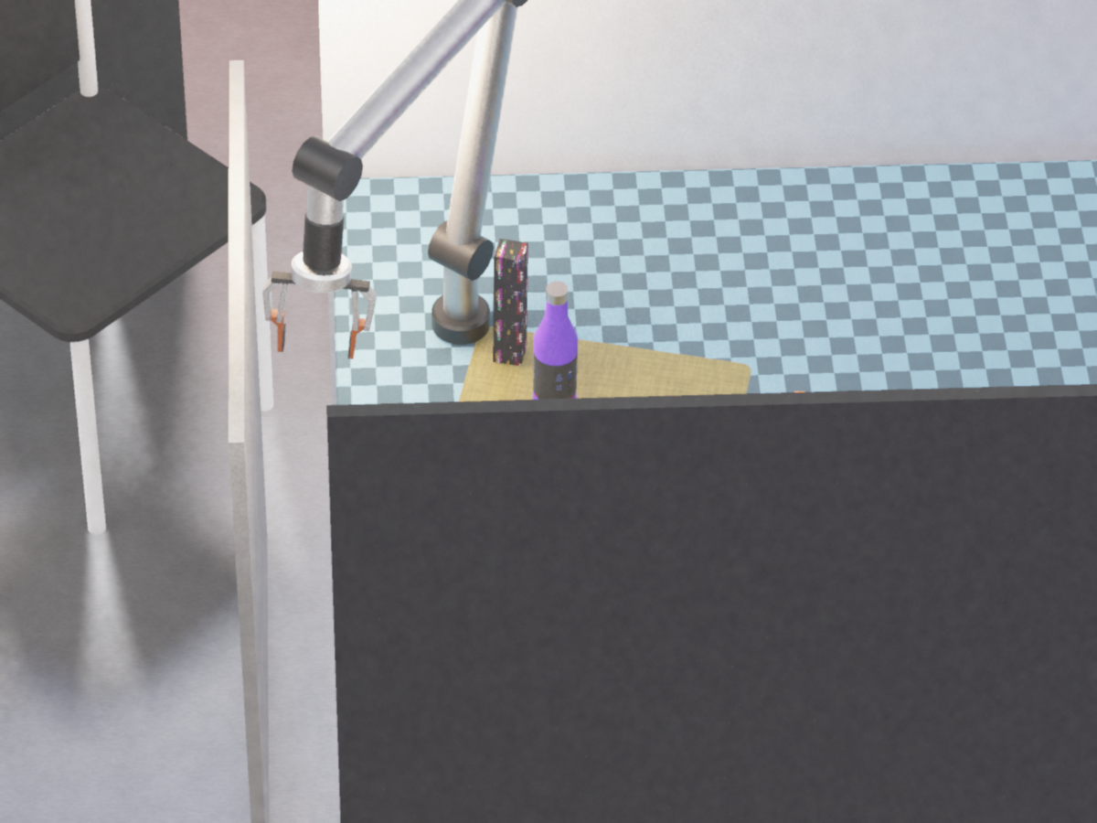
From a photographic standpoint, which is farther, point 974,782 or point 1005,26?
point 1005,26

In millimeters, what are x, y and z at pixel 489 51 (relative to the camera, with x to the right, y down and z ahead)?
(-79, -481, 5380)

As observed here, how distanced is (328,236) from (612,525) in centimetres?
58.2

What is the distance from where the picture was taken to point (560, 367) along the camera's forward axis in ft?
17.984

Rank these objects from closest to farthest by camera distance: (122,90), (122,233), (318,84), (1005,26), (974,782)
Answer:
(974,782) → (1005,26) → (122,233) → (122,90) → (318,84)

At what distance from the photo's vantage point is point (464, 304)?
563.1 centimetres

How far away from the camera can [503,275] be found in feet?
18.111

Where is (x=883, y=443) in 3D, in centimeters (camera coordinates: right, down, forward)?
(40.7, 3.8, 489.3)

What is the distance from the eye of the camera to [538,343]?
17.940 feet

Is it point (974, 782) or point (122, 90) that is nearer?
point (974, 782)

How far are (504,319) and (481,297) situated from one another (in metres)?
0.115

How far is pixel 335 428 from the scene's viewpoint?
189.91 inches

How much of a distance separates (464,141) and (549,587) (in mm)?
733

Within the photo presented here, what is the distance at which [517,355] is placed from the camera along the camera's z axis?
5624 mm

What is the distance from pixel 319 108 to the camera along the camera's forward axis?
7.187m

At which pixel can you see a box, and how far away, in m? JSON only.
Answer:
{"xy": [510, 302], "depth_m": 5.553}

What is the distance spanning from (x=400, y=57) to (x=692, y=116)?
0.444m

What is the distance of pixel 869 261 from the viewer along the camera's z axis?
5.800 metres
